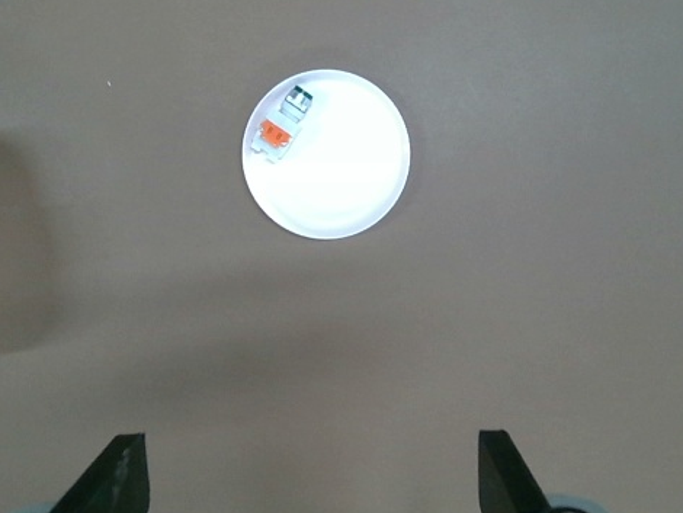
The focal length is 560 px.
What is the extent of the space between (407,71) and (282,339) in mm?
336

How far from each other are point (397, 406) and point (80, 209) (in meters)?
0.434

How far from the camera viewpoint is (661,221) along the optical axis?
0.628 meters

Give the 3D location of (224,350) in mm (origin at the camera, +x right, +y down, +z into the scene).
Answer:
(-138, 111, 669)

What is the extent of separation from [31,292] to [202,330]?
0.208m

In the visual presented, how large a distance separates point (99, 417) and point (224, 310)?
0.674 feet

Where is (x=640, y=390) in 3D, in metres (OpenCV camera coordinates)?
(0.352, 0.158, 0.658)

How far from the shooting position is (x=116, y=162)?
0.640 m

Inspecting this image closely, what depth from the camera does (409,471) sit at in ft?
2.241

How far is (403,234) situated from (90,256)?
36.3 centimetres

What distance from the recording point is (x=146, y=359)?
673 millimetres

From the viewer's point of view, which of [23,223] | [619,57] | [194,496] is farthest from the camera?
[194,496]

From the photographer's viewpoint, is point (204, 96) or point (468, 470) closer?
point (204, 96)

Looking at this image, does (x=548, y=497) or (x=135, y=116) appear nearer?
(x=135, y=116)

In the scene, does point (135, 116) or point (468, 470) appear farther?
point (468, 470)

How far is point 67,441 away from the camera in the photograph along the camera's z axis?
0.692 metres

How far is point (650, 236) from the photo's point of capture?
631mm

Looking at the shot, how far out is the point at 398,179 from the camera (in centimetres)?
61.8

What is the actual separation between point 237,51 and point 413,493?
0.557 metres

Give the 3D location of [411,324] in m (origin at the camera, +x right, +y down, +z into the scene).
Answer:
(0.082, 0.079, 0.656)

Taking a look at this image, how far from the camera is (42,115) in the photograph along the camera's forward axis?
0.635 m

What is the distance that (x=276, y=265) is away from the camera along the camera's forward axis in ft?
2.136

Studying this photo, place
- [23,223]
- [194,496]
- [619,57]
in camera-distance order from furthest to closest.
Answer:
1. [194,496]
2. [23,223]
3. [619,57]
